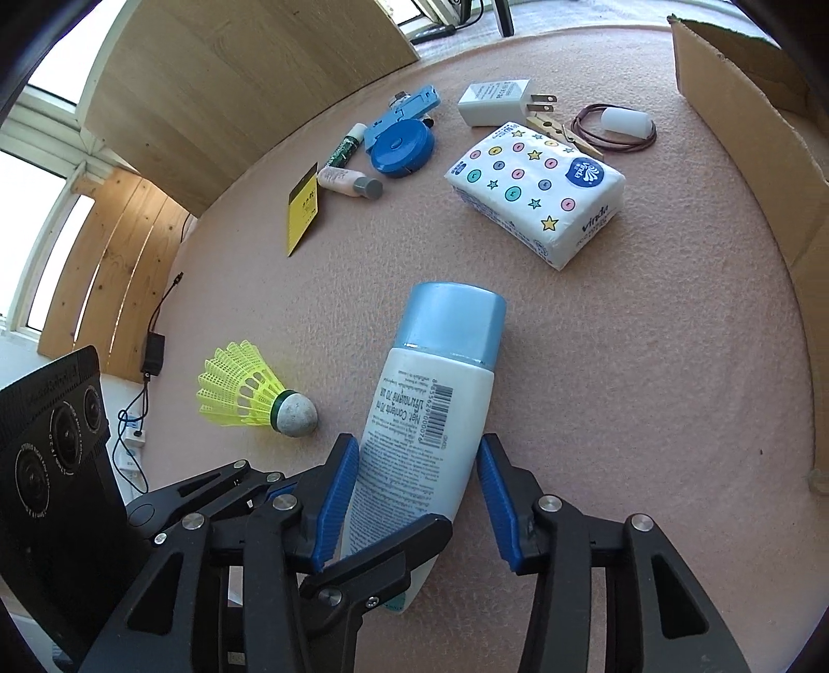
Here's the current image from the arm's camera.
Question: Tapping the tissue pack on its left edge sends it which way, toward the centre or away from the centre of the image? Format: JSON
Answer: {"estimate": "away from the centre"}

Question: If the screen darkens row by row starting at the top, which of the light blue cap seen at (453,321) or the tissue pack goes dark first? Format: JSON
Answer: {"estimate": "the tissue pack"}

Question: Would pulling the tissue pack to the left bring it closer to the centre of the photo? Format: JSON
Answer: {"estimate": "yes"}

